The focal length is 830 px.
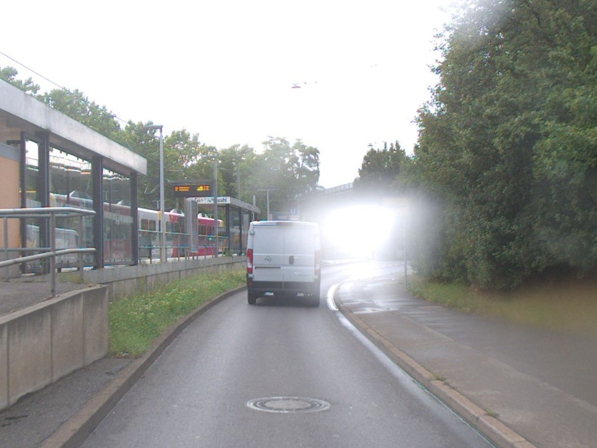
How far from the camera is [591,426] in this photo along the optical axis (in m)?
6.52

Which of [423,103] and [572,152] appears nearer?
[572,152]

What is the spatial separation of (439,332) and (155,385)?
615 centimetres

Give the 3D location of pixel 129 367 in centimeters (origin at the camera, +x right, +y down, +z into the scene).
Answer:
(-199, 161, 972)

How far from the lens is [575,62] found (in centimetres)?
1538

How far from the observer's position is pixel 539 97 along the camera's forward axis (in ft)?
52.2

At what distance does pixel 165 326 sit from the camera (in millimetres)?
13862

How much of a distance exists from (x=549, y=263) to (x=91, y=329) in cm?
1040

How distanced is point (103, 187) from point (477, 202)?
8.62 meters

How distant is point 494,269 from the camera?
1914 centimetres

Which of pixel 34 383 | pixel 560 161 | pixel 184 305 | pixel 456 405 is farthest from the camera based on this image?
pixel 184 305

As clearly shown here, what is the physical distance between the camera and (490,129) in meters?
17.3

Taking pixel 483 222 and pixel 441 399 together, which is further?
pixel 483 222

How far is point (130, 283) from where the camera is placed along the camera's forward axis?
65.6 feet

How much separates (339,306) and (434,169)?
14.2ft

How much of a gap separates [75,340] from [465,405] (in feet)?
13.6

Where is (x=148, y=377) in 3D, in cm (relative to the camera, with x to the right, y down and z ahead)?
(-179, 173, 977)

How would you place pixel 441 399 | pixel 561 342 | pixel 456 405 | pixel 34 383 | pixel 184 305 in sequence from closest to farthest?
pixel 34 383 < pixel 456 405 < pixel 441 399 < pixel 561 342 < pixel 184 305

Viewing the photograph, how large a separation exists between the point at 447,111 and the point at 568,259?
6119 millimetres

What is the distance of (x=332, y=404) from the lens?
815 centimetres

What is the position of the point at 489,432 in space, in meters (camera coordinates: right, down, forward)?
(1.59, 1.66, 6.84)

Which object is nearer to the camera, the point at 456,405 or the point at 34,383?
the point at 34,383

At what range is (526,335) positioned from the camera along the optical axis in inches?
501
